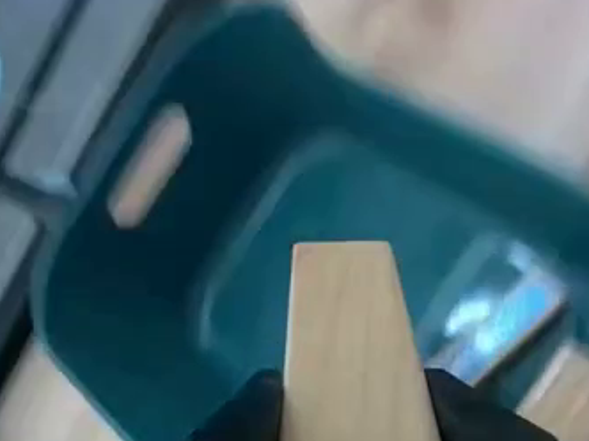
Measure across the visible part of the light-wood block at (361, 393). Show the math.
Real span ≈ 2.3 cm
Endpoints: (284, 393), (428, 393)
Span in pixels = 428 − 284 = 144 px
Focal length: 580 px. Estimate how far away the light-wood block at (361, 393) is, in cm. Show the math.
Distance = focal length × real span ÷ span in pixels = 580 × 2.3 ÷ 144 = 9.3 cm
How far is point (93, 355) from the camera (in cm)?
21.3
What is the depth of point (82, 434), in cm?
28.9
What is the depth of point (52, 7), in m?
1.725
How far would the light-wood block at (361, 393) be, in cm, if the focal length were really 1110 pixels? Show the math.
Distance = focal length × real span ÷ span in pixels = 1110 × 2.3 ÷ 144 = 17.7 cm
